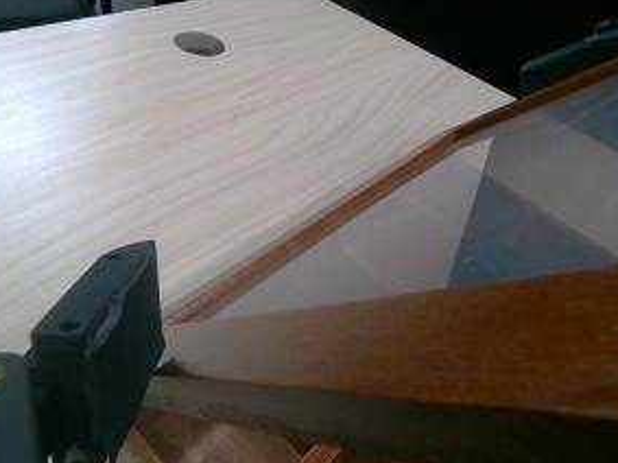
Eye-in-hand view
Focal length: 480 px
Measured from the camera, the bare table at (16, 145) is 290 mm away.
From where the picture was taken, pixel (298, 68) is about 465 mm away.
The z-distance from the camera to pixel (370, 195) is 271 mm.
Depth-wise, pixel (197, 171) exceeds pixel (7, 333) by 115 mm.
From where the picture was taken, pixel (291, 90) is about 432 mm away.
